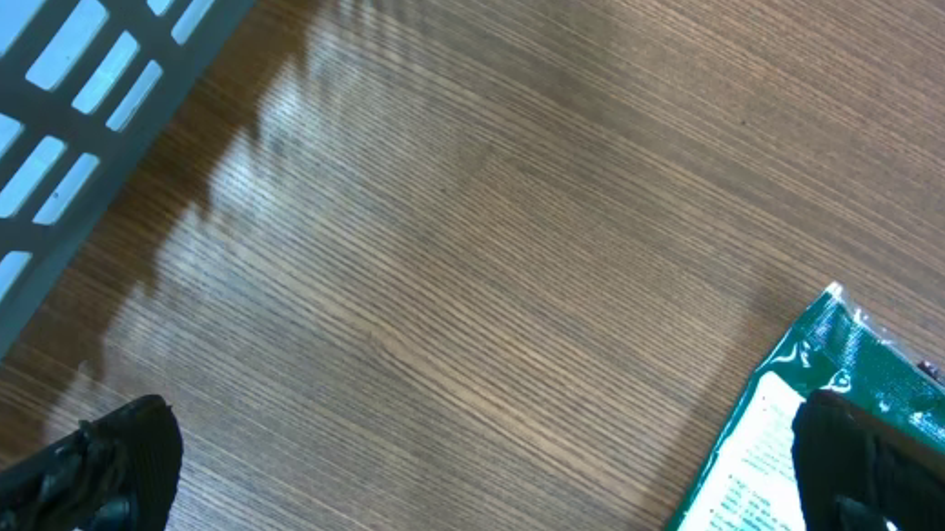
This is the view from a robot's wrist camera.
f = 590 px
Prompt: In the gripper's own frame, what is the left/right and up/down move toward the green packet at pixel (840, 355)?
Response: Right by 15.0 cm, down by 8.9 cm

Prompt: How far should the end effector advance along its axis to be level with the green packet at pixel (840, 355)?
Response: 12.8 cm

